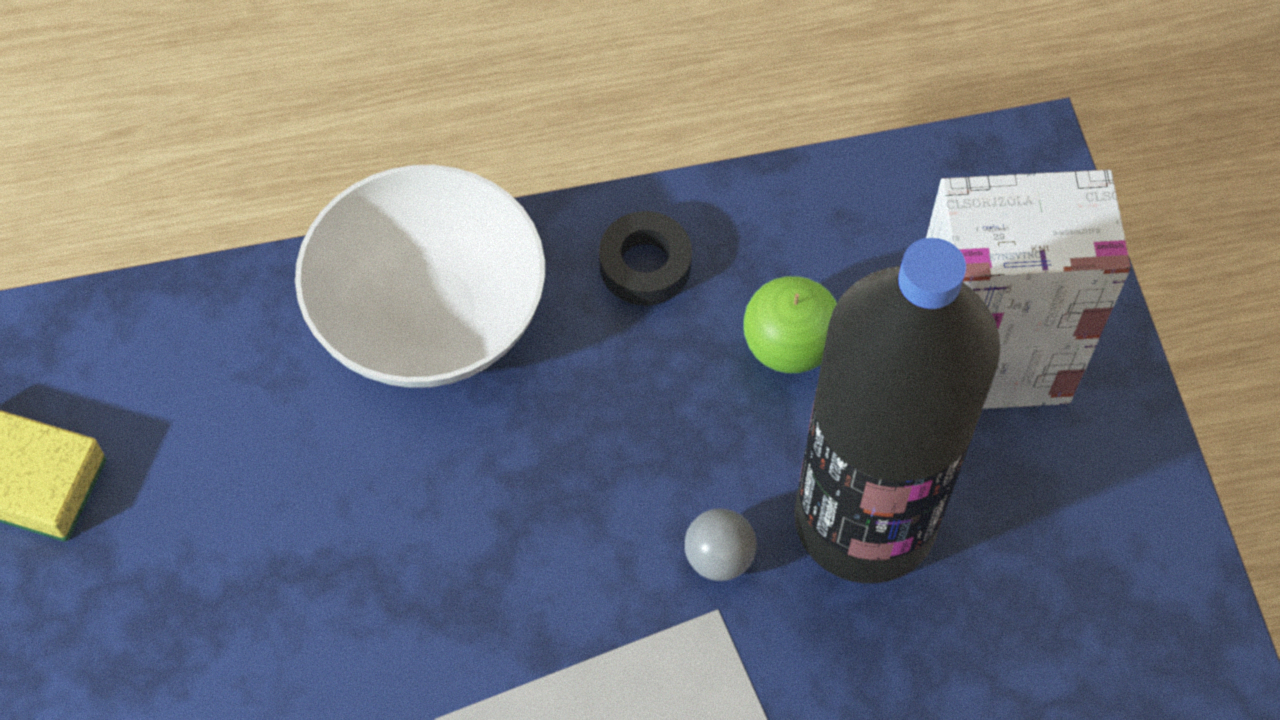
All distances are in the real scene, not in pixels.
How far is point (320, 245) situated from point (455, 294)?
0.301ft

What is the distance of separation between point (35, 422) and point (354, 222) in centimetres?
23.3

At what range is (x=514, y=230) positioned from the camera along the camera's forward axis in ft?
4.191

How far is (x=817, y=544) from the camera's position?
1.191 metres

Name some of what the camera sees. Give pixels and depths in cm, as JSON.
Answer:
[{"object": "bottle", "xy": [894, 414], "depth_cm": 100.0}, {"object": "ball", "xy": [720, 544], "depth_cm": 117.4}]

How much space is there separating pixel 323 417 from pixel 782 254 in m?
0.314

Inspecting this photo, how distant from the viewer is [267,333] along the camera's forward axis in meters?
1.283

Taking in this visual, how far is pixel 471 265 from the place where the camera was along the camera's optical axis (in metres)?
1.299

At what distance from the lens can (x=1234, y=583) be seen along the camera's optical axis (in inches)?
47.56

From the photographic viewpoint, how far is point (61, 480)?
120.4 centimetres

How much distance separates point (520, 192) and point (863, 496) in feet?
3.541

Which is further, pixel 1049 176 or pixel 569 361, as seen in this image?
pixel 569 361

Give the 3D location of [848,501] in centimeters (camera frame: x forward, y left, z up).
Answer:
(111.1, -11.5, -7.8)

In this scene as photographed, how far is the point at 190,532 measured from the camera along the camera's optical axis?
1221 millimetres

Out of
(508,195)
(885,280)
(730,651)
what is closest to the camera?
(885,280)

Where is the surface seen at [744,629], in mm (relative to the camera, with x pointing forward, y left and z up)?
(1194, -62, -160)

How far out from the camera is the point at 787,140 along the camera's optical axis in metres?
2.146
